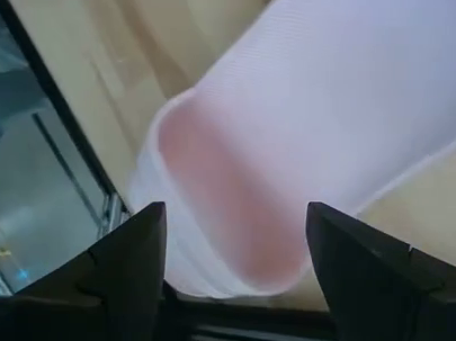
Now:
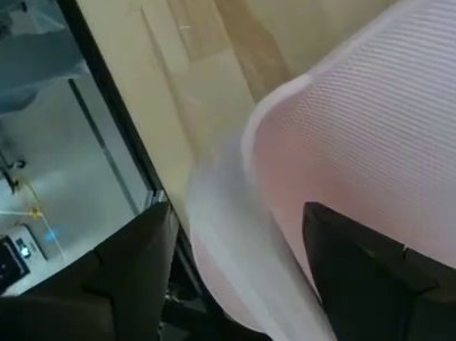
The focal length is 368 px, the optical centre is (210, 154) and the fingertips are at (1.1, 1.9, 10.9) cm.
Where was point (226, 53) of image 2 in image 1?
[150, 77]
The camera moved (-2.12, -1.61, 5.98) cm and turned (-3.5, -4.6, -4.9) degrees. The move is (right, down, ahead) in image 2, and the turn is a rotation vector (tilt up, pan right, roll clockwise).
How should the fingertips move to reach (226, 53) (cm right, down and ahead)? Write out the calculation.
Match in image 1: (150, 77)
Lens distortion: small
Without the rotation = (150, 77) rotated by (3.5, 4.6, 4.9) degrees = (187, 50)
Parallax in x = 187 − 226 = -39 px
Pixels from centre = 187 − 210 = -23 px
Depth = (focal length × move right − pixels from centre × move ahead) ÷ parallax = (368 × (-2.12) − (-23) × 5.98) ÷ (-39) = (-780.16 − (-137.54)) ÷ (-39) = -642.62 ÷ (-39) = 16.5 cm
Right of the camera = (x − centre x) × depth ÷ focal length = (226 − 210) × 16.5 ÷ 368 = 0.7 cm
Down from the camera = (y − centre y) × depth ÷ focal length = (53 − 154) × 16.5 ÷ 368 = -4.5 cm
Offset = (right, down, depth) − fingertips = (0.7, -4.5, 16.5) − (1.1, 1.9, 10.9) = (-0.4, -6.4, 5.6) cm
Would closing now pinch that exact spot? no
